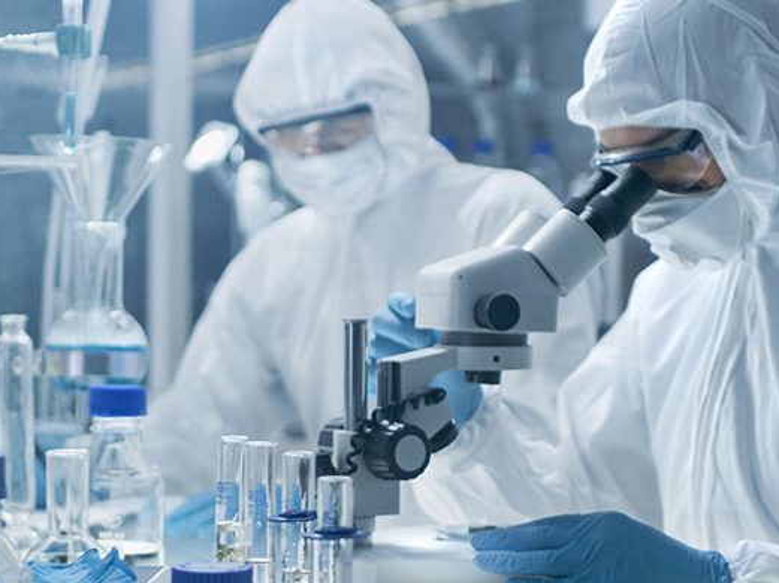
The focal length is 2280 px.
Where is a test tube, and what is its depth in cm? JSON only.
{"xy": [231, 500], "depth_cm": 175.2}
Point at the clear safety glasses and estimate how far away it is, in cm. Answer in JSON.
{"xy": [664, 162], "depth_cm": 204.1}
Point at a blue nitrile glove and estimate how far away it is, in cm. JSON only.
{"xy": [609, 568], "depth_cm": 180.2}
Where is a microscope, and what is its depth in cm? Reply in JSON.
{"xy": [425, 419], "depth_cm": 179.1}
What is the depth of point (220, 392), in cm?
295.3
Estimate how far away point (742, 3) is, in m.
2.030
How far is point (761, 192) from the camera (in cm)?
201.7
